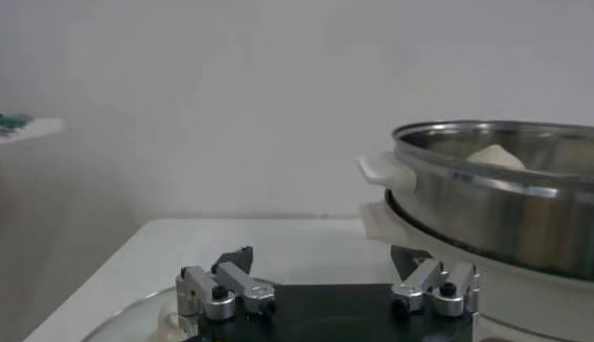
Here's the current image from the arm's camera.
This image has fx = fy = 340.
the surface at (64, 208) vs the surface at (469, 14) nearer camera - the surface at (469, 14)
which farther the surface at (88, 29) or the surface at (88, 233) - the surface at (88, 233)
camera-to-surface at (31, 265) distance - 752 millimetres
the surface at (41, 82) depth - 644 millimetres
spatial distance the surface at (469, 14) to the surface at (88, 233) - 857 millimetres
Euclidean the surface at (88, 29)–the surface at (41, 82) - 137 millimetres
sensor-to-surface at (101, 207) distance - 712 millimetres
